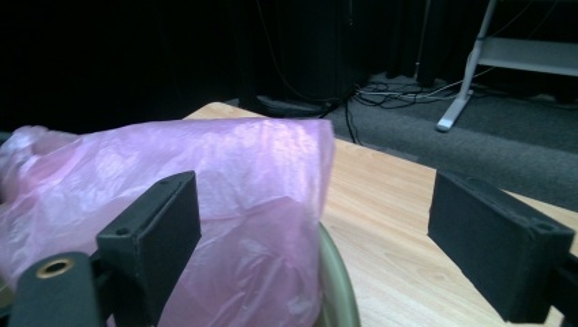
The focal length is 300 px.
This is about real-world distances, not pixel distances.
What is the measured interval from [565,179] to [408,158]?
2.106 feet

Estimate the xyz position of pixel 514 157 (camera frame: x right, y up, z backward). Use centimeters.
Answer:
(108.6, 2.9, -141.1)

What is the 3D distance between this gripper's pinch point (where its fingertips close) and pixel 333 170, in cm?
37.4

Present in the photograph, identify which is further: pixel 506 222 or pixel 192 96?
pixel 192 96

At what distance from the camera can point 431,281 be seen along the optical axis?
1.070 ft

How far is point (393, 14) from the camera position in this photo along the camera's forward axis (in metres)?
1.903

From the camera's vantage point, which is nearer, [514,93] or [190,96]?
[190,96]

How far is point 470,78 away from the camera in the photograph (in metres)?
1.696

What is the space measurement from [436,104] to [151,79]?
1635mm

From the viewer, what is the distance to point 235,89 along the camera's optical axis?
1820 millimetres

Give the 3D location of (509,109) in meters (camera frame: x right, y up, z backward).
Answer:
(1.295, 0.315, -1.724)

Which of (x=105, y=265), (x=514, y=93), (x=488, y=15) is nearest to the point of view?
(x=105, y=265)

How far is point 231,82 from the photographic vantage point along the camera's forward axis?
1.792 meters

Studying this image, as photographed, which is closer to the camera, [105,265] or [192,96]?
[105,265]

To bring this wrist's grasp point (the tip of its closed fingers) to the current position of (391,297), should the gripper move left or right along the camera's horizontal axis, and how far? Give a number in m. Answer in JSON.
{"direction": "right", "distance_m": 0.102}

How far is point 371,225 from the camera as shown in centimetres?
39.1

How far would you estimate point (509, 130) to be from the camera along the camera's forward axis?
1.577m

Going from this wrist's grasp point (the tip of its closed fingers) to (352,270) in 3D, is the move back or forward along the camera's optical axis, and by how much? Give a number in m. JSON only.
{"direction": "forward", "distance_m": 0.233}

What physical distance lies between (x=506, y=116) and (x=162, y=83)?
1.875m

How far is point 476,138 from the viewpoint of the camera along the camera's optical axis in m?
1.550

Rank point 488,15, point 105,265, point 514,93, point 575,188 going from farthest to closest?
point 514,93 > point 488,15 > point 575,188 > point 105,265

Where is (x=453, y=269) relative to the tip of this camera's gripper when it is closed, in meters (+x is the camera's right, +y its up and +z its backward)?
(0.179, -0.114, -0.222)

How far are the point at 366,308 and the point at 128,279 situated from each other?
0.993ft

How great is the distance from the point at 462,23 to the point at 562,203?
115.5 cm

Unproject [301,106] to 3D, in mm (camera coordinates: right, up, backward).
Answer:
(86, 356, -1873)

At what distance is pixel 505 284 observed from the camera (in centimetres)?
6.6

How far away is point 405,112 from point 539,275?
1.896m
